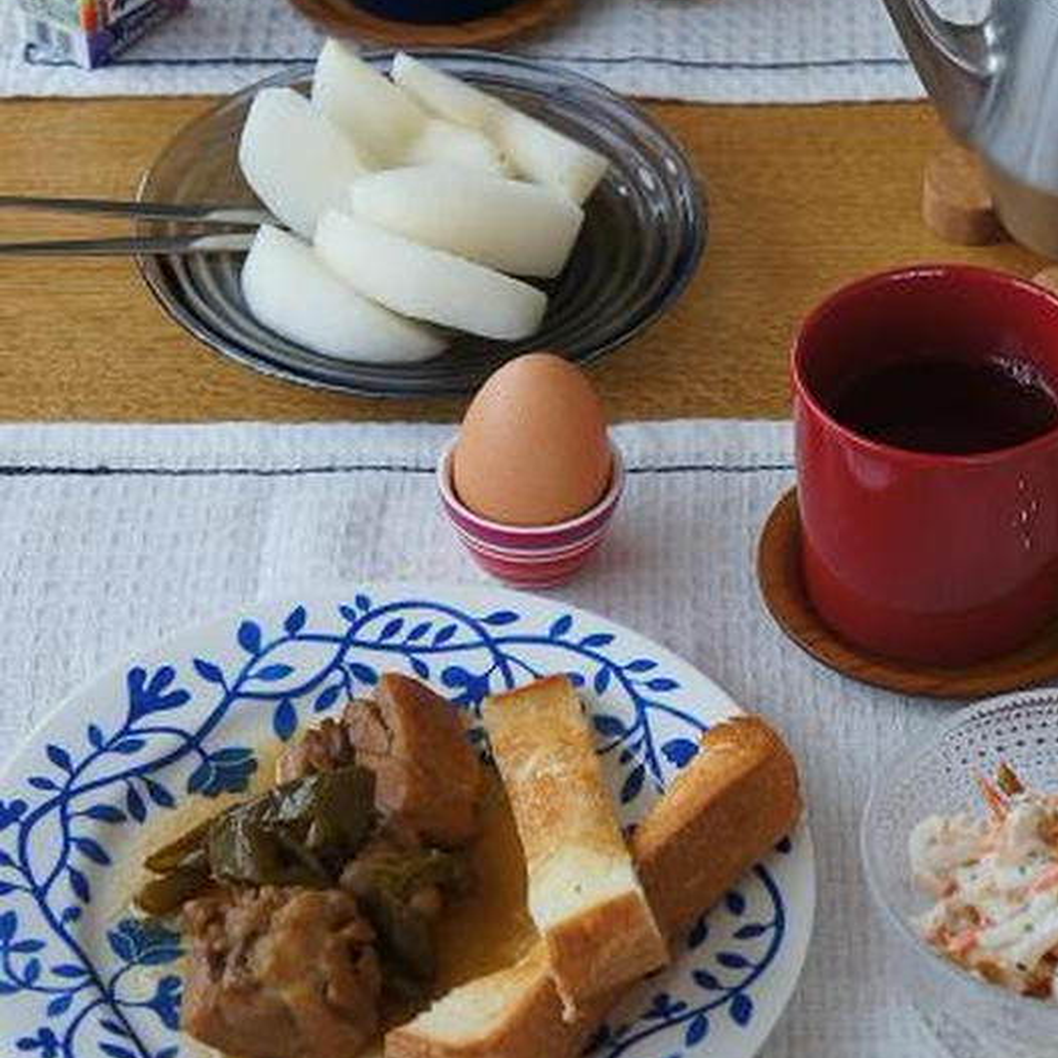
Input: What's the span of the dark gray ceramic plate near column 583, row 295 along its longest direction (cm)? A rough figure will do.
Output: 17 cm
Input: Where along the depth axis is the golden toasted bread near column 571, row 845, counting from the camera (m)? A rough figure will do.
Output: 0.98 m
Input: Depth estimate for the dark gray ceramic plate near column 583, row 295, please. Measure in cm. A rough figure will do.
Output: 119 cm
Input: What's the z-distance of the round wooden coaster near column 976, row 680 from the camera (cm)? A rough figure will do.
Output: 106 cm
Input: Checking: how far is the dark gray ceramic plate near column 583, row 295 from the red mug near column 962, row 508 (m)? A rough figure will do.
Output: 0.20 m
